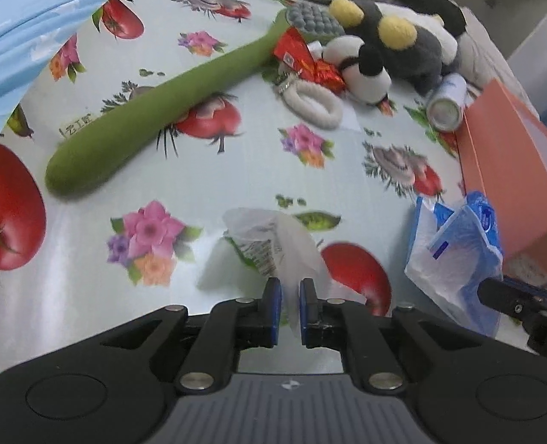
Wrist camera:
**Can you estimate how far the fruit-print tablecloth located at [79, 306] is from point [349, 13] in inches? Round it.**
19 in

**In this image, which is closer: point [465, 215] or the fruit-print tablecloth located at [79, 306]?**
the fruit-print tablecloth located at [79, 306]

**Using depth, how far is point [465, 215] from point [217, 32] in inches? Round it.**
14 in

